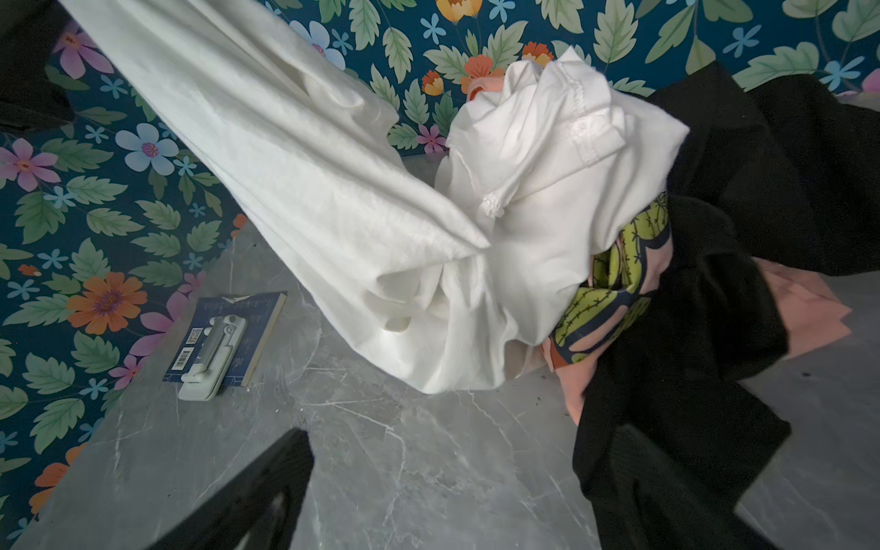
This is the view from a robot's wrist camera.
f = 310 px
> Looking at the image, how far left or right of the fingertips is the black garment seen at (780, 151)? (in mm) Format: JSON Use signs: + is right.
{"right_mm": 225}
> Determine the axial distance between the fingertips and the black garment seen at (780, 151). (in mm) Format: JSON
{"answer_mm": 159}
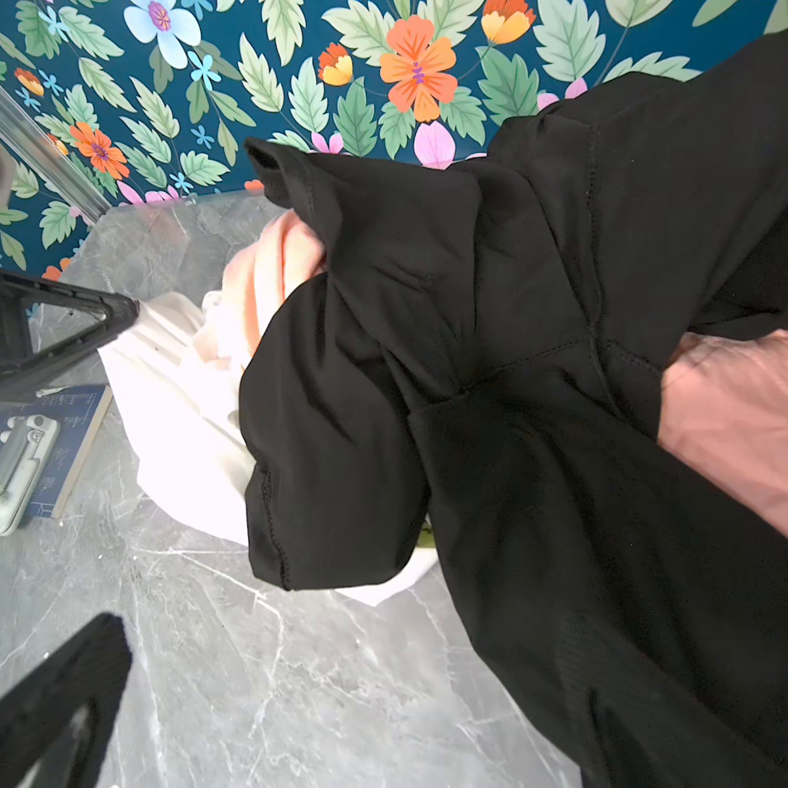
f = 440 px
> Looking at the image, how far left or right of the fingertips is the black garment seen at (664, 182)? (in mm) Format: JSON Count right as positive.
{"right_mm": 167}
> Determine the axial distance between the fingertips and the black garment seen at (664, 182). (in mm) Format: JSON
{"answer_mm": 178}
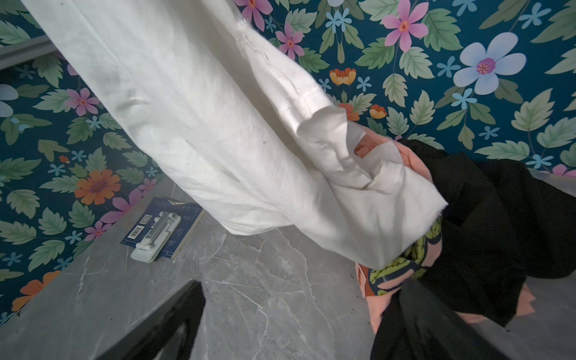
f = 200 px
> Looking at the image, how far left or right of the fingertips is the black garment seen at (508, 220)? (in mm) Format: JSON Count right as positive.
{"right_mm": 281}
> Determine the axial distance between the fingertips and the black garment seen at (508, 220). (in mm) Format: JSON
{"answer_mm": 149}
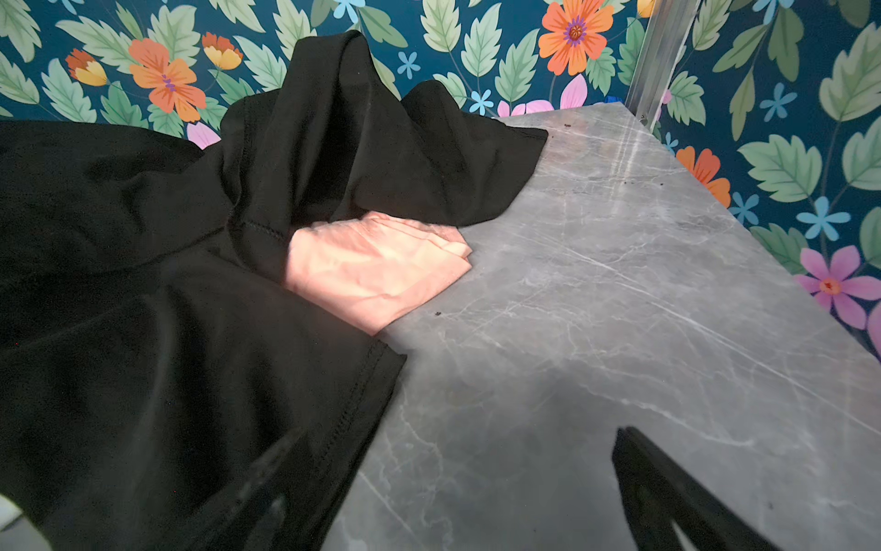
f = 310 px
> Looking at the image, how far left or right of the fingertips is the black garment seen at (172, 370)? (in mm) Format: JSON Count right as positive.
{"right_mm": -145}
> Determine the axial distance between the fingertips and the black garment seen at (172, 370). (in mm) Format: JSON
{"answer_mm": 57}
